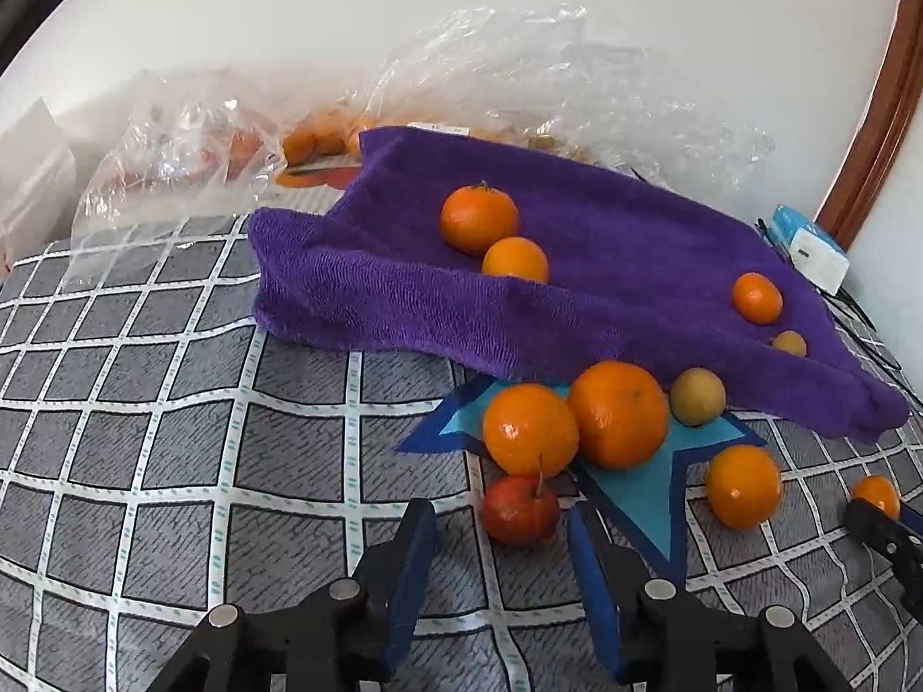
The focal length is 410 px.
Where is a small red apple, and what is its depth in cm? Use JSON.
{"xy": [522, 510], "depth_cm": 11.6}
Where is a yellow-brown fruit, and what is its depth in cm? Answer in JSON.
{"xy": [698, 398], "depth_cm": 16.5}
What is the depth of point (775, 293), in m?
0.239
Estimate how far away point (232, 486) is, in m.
0.109
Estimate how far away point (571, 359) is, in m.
0.160
